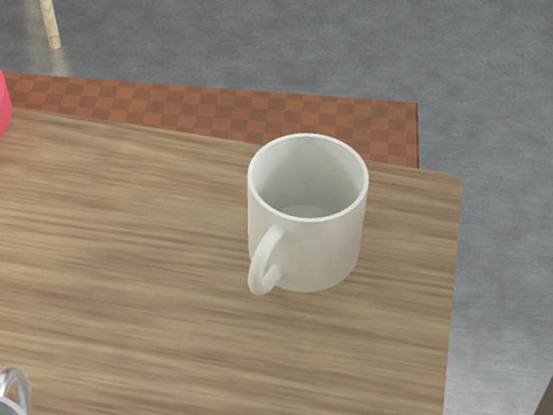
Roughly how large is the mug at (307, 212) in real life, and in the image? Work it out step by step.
Actual size: about 11.7 cm
Edge pixels: (307, 133), (308, 291)
Size in the image = sqrt((308 - 307)^2 + (291 - 133)^2) = 158 px
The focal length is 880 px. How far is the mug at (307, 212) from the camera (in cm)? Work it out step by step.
Distance = focal length * actual size / size in the image = 880 * 11.7 / 158 = 65.2 cm
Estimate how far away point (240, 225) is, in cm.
69.4
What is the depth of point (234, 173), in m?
0.731
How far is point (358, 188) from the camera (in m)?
0.646
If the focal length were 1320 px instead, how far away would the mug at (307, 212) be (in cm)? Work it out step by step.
Distance = focal length * actual size / size in the image = 1320 * 11.7 / 158 = 97.7 cm
